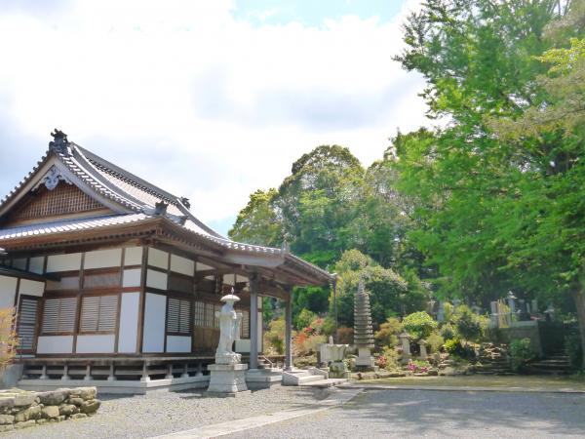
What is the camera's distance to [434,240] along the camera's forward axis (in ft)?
50.8

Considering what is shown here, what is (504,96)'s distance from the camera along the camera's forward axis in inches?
601

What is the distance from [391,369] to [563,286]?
26.5 feet

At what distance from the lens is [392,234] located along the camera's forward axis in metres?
40.5

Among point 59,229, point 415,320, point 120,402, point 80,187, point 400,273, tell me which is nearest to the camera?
point 120,402

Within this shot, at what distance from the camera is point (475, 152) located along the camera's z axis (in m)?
15.6

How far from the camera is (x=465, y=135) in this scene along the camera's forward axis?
15.4 metres

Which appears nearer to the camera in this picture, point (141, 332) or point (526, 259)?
point (141, 332)

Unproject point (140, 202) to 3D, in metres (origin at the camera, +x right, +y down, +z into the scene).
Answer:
(-5.04, -0.57, 14.87)

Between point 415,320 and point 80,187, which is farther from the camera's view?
point 415,320

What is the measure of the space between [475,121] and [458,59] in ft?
9.29

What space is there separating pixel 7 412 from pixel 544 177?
15.1m

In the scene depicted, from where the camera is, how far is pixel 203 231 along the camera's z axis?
62.6 ft

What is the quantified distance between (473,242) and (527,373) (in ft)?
30.1

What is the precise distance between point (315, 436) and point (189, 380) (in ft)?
24.3

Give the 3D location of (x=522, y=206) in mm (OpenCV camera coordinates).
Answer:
(6515, -373, 12703)

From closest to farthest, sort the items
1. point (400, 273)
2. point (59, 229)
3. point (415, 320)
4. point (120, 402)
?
point (120, 402), point (59, 229), point (415, 320), point (400, 273)

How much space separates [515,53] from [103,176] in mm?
14922

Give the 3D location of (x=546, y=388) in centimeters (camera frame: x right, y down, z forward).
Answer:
(699, 466, 1233)

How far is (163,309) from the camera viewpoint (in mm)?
12977

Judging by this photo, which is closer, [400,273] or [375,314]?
[375,314]

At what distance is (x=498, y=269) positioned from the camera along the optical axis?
16094mm

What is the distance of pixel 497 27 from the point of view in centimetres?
1579
